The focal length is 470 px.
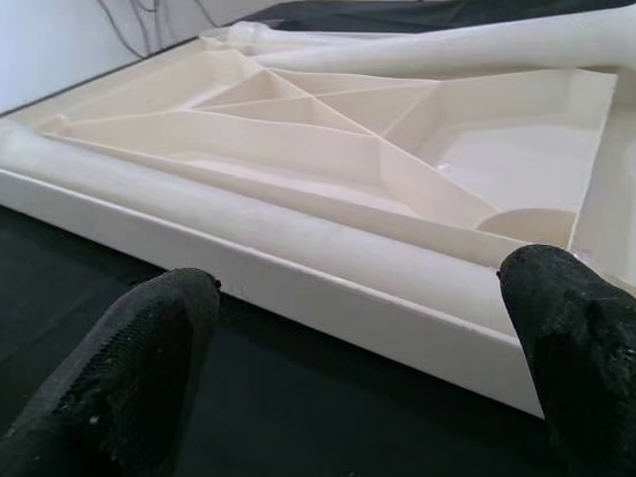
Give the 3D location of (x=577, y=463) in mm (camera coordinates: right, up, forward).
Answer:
(39, -34, 71)

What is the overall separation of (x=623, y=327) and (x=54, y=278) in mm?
257

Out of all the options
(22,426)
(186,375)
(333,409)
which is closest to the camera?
(22,426)

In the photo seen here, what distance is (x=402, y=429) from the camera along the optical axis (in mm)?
154

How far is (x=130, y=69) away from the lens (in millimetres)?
407

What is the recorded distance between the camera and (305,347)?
0.611 feet

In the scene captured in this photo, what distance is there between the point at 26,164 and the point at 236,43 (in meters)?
0.277

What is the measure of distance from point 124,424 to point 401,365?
125mm

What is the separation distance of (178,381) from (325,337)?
0.116 meters

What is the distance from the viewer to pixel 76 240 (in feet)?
0.876

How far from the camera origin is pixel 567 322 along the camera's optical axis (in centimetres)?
7.4

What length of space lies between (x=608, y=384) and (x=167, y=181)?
0.677ft

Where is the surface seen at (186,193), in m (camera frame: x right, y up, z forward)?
(-0.061, 0.021, 0.220)

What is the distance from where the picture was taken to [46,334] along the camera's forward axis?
0.728 feet

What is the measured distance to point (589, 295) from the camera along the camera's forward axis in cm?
7.2

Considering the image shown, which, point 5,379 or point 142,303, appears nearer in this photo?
point 142,303

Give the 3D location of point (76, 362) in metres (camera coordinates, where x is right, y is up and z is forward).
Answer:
(-0.032, -0.017, 0.064)

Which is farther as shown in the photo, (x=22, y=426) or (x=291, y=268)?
(x=291, y=268)

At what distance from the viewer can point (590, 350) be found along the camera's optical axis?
6.8 cm

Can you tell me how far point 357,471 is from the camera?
0.482 ft

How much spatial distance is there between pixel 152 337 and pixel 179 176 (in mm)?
190

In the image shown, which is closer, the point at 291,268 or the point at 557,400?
the point at 557,400

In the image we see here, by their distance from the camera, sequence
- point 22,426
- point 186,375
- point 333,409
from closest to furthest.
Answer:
point 22,426 → point 186,375 → point 333,409
